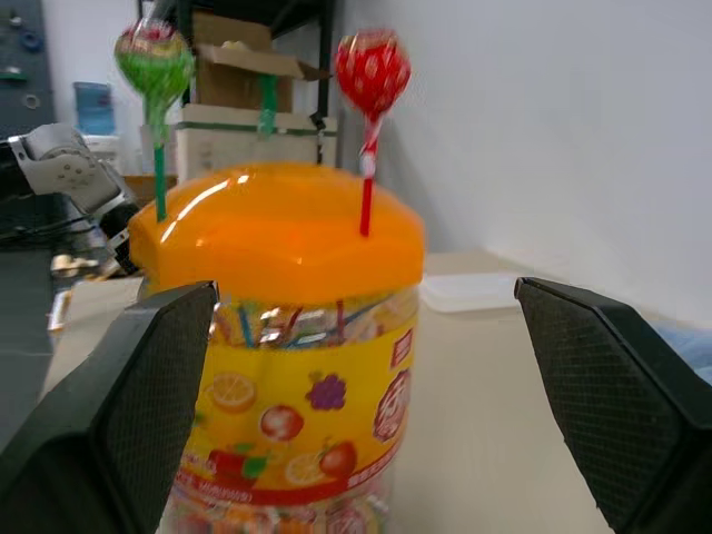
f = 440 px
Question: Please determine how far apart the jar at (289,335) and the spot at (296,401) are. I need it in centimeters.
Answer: 2.9 centimetres

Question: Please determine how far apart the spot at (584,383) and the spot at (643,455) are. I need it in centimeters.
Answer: 1.5 centimetres

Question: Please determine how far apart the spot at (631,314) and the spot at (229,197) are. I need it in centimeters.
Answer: 14.7 centimetres

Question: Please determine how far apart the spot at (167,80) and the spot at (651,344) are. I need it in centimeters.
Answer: 16.9 centimetres

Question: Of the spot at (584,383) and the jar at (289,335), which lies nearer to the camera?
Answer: the spot at (584,383)

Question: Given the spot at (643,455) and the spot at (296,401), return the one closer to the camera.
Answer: the spot at (643,455)

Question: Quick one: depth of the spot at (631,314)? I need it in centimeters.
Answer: 7.3 centimetres

